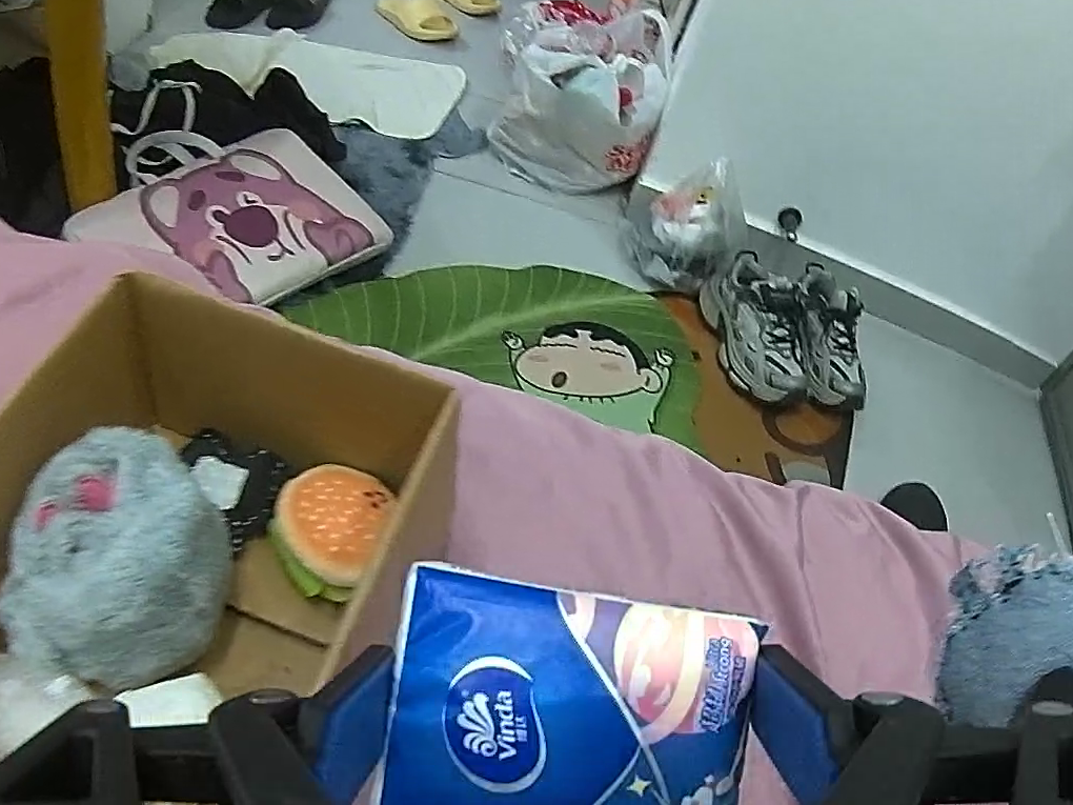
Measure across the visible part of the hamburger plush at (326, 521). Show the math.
Real size ≈ 5.5 cm
Endpoints: (299, 589), (349, 467)
Size in pixels = √((349 − 299)² + (589 − 467)²) = 132 px
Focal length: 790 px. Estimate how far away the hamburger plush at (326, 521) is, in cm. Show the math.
Depth = focal length × real size ÷ size in pixels = 790 × 5.5 ÷ 132 = 32.9 cm
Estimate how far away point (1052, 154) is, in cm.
105.6
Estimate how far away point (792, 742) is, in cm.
11.6
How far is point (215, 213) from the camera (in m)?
0.920
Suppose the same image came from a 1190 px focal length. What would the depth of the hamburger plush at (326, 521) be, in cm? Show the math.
Depth = focal length × real size ÷ size in pixels = 1190 × 5.5 ÷ 132 = 49.6 cm
